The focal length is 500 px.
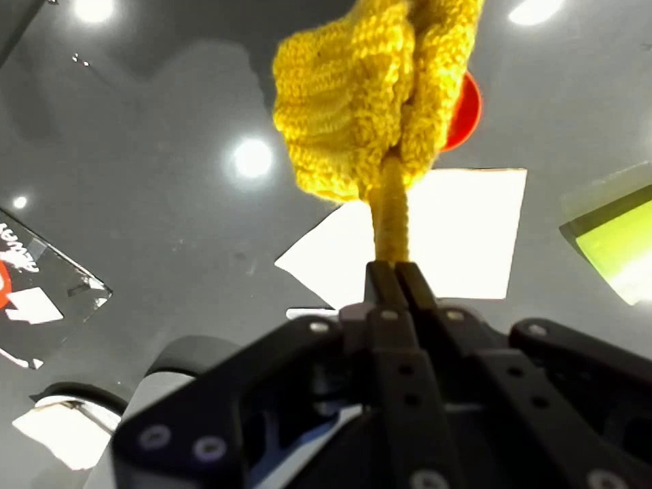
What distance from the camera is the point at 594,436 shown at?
8.0cm

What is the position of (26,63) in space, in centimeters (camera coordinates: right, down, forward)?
(-30.0, -18.1, 48.7)

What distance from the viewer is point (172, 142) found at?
0.523 meters

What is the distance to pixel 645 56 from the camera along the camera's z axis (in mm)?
406

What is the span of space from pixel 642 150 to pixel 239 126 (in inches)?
14.62

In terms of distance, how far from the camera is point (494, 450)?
0.087 m

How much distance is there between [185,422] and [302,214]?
1.548ft

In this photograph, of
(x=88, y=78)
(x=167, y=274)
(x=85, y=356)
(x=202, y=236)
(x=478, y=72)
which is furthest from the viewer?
(x=85, y=356)

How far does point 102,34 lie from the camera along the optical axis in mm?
459

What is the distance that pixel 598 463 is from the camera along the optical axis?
2.92 inches

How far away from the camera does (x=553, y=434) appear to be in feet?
0.266

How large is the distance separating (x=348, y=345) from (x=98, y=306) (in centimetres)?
68.4

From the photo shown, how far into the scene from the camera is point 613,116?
1.435 ft

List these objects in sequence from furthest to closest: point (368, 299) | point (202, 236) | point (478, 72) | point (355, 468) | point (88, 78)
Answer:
point (202, 236)
point (88, 78)
point (478, 72)
point (368, 299)
point (355, 468)

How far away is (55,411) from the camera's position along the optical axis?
2.764 feet

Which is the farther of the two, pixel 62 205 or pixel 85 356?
pixel 85 356

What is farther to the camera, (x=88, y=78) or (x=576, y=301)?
(x=576, y=301)

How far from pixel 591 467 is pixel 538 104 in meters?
0.425

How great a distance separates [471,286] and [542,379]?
49.7 cm

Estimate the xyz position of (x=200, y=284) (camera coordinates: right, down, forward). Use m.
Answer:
(-0.167, 0.053, 0.653)

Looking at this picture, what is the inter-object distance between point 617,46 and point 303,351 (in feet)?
1.370

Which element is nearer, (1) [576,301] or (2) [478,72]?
(2) [478,72]

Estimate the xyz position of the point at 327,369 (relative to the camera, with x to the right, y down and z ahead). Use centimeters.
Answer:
(0.0, 2.9, 11.6)
